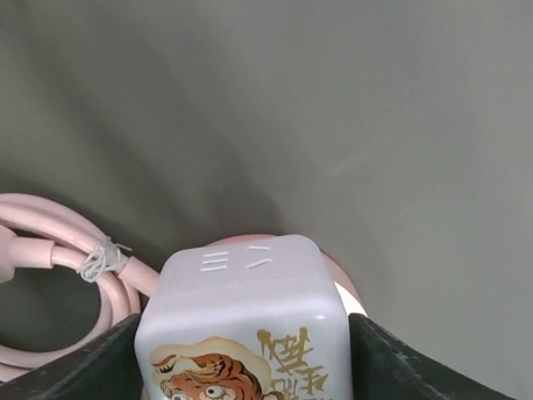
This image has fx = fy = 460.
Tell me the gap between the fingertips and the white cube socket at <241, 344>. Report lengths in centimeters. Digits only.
3.3
